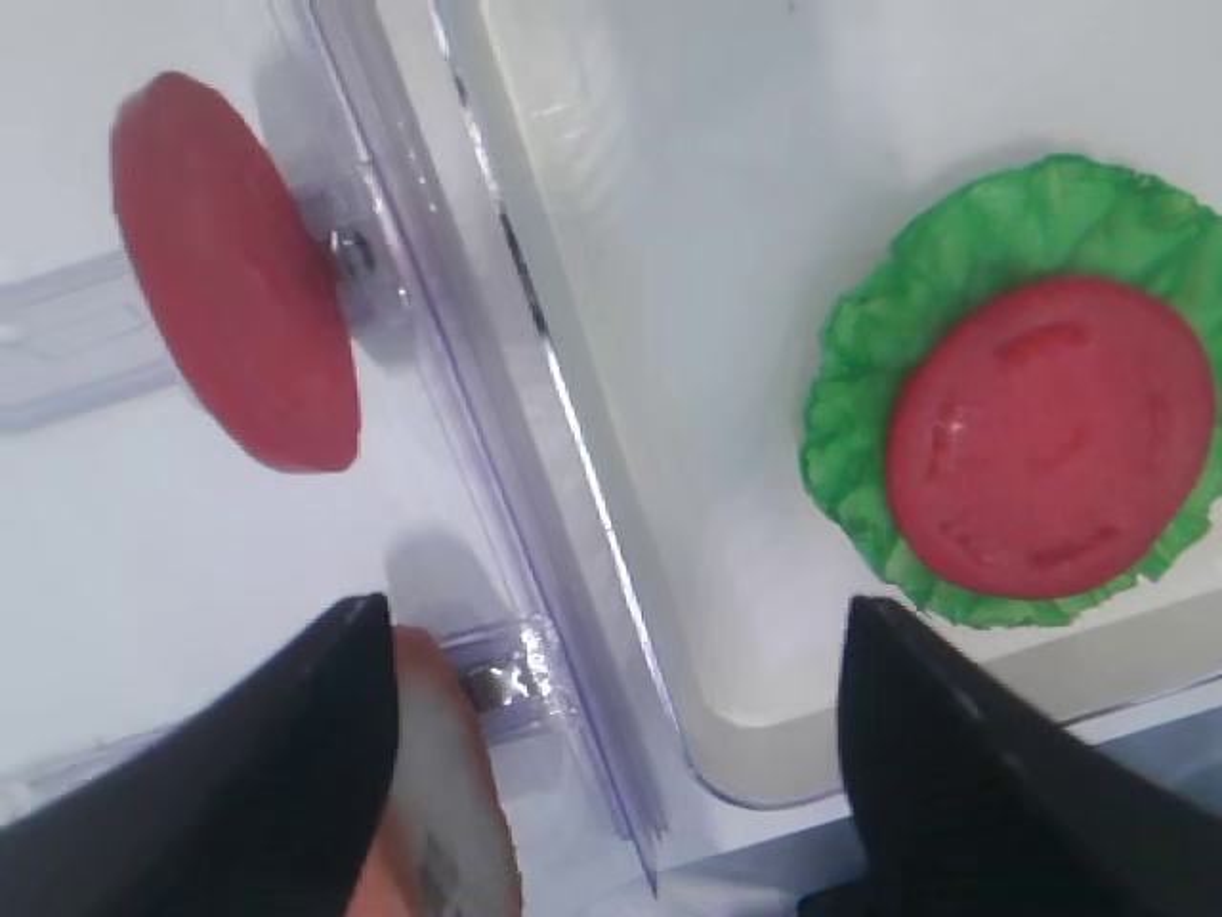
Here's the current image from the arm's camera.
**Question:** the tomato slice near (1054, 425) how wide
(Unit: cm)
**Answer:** Looks like 8.4 cm.

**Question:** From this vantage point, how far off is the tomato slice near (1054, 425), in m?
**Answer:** About 0.227 m.

